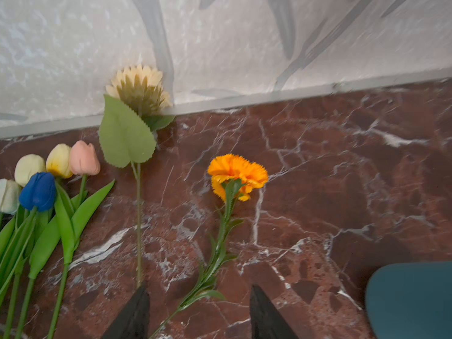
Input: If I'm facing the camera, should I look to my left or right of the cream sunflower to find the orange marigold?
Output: left
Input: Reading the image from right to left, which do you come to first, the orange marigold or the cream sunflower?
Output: the orange marigold
